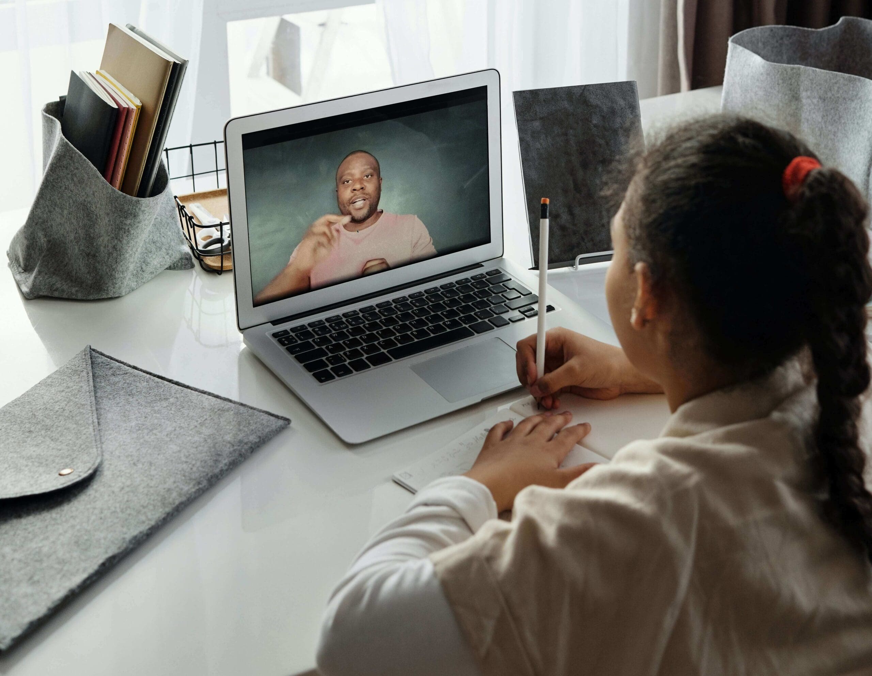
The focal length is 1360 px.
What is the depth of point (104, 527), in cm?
109.4
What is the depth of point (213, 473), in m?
1.16
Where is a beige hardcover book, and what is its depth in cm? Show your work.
Pixel: (145, 88)
Edges: (131, 32), (135, 193)
Apparent size = sqrt((135 - 131)^2 + (193 - 32)^2) = 161 px
True size ≈ 16.4 cm
Distance from the camera = focal length * true size / apparent size = 1360 * 16.4 / 161 = 138.5 cm
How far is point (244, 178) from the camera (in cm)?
128.5
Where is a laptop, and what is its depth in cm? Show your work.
Pixel: (381, 253)
Edges: (339, 98), (425, 418)
Apparent size = sqrt((425 - 339)^2 + (418 - 98)^2) = 331 px
True size ≈ 32.7 cm
Distance from the camera = focal length * true size / apparent size = 1360 * 32.7 / 331 = 134.4 cm
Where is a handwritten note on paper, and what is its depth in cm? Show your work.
Pixel: (468, 454)
Edges: (393, 475), (606, 458)
Apparent size = sqrt((606 - 393)^2 + (475 - 458)^2) = 214 px
True size ≈ 18.7 cm
Distance from the camera = focal length * true size / apparent size = 1360 * 18.7 / 214 = 118.8 cm
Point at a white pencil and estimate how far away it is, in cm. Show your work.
Pixel: (542, 288)
Edges: (540, 377), (545, 197)
Apparent size = sqrt((545 - 540)^2 + (377 - 197)^2) = 180 px
True size ≈ 16.6 cm
Distance from the camera = focal length * true size / apparent size = 1360 * 16.6 / 180 = 125.4 cm
